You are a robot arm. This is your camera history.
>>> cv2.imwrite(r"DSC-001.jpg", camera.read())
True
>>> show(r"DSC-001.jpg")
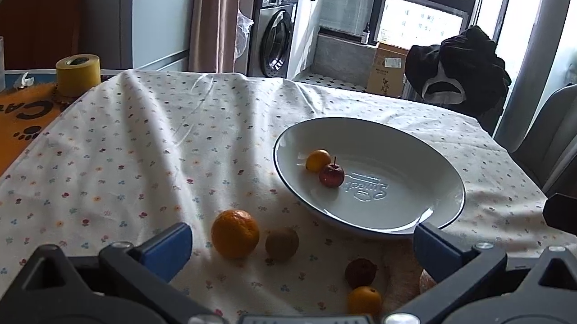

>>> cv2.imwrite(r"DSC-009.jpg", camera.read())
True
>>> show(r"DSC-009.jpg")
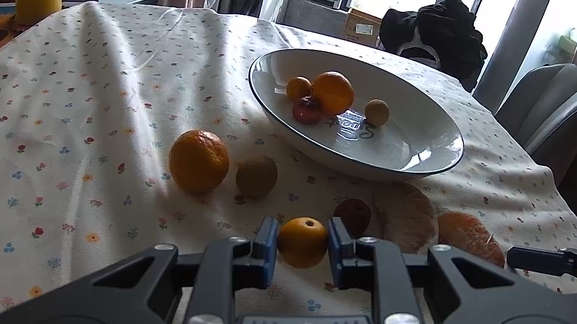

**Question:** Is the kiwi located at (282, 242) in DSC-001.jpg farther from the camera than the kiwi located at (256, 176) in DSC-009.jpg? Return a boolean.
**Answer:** true

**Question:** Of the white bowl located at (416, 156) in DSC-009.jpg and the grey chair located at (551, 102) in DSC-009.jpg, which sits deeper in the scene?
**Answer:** the grey chair

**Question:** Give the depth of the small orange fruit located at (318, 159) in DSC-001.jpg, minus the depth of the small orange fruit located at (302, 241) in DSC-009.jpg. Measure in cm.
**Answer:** 23.4 centimetres

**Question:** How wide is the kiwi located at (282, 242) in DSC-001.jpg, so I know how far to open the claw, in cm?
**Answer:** 2.7 centimetres

